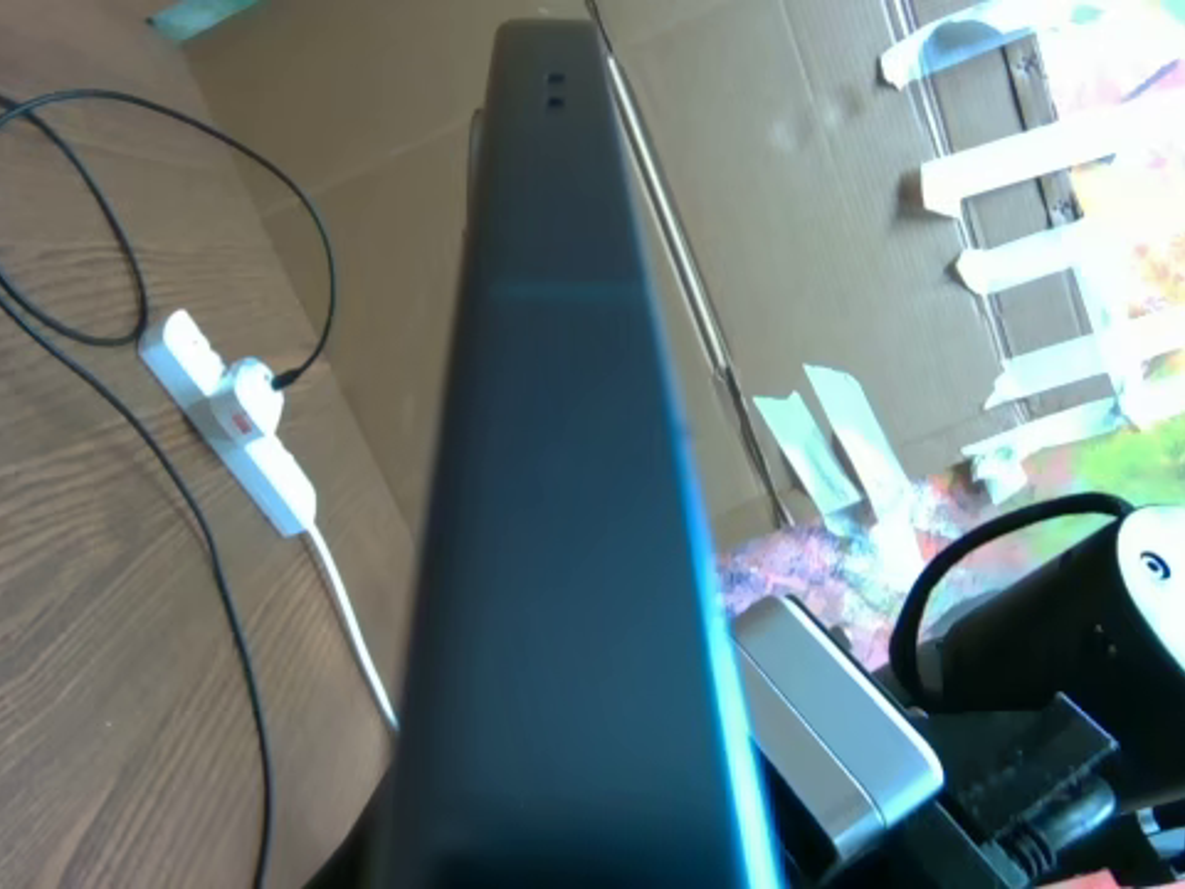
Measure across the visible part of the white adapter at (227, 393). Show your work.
True size: about 19.7 cm
Edge pixels: (168, 320), (315, 502)
Size in the image = sqrt((315 - 168)^2 + (502 - 320)^2) = 234 px
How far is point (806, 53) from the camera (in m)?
0.878
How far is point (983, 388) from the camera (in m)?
0.953
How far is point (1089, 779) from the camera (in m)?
0.183
